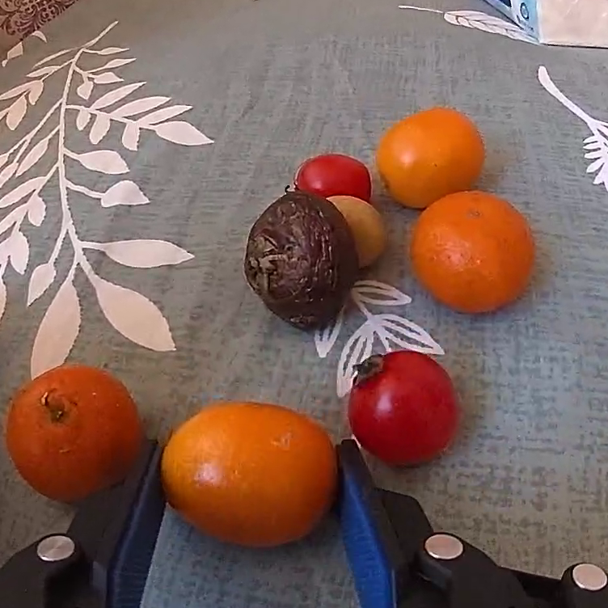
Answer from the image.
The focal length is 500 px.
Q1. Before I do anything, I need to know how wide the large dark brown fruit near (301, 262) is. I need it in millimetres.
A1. 35 mm

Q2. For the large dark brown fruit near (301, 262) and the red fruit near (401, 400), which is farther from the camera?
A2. the large dark brown fruit

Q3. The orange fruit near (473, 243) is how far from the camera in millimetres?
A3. 129 mm

